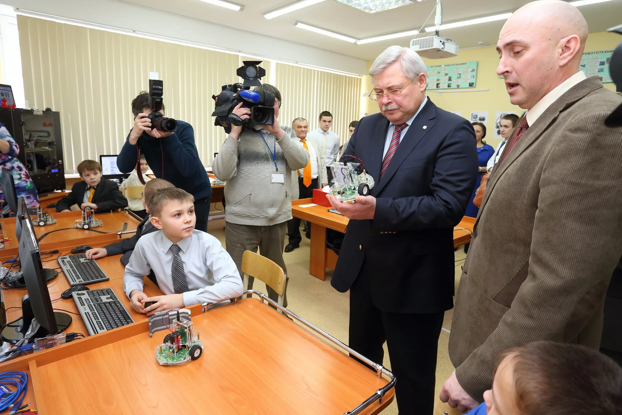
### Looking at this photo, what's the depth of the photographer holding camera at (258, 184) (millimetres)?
Maybe 2271 mm.

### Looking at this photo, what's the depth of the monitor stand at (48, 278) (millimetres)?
Maybe 1825 mm.

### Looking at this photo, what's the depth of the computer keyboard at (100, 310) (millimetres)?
Maybe 1560 mm.

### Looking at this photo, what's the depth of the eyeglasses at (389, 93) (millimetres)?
Maybe 1466 mm.

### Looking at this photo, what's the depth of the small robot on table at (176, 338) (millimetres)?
Maybe 1277 mm.

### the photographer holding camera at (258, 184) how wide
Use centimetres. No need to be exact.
About 41 cm.

